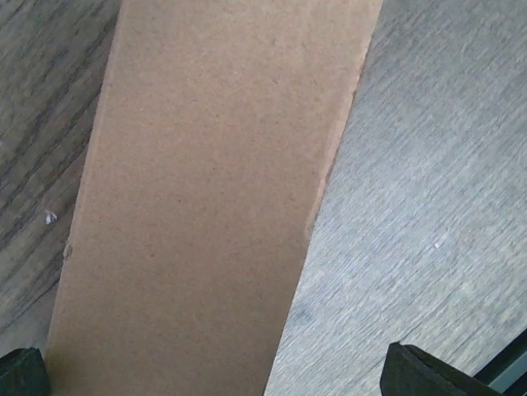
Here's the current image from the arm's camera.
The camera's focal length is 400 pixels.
**How far are the tips of the gripper jaws from the box @ (233, 72)?
(a) 4.7 cm
(b) 6.6 cm**
b

